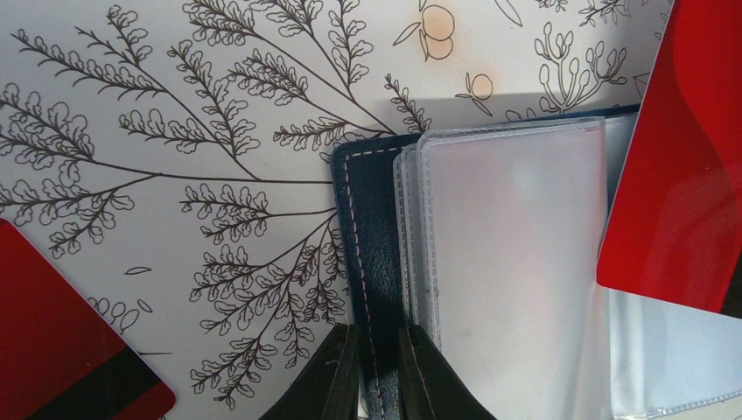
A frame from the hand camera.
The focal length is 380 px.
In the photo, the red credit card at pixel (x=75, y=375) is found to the left of the gripper.
